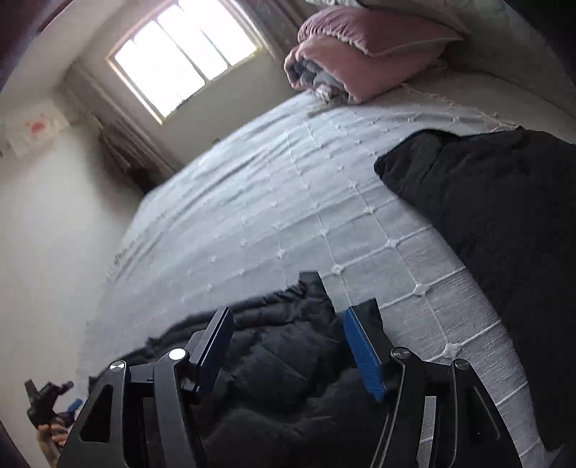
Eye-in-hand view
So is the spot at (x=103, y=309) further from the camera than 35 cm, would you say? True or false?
True.
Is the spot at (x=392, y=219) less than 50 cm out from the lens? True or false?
True.
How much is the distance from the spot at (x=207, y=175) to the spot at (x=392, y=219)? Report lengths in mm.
779 mm.
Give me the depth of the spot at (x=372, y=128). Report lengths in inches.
17 in.
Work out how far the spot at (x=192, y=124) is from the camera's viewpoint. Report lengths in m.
1.89 m.
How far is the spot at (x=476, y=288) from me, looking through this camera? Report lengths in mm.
158 mm.
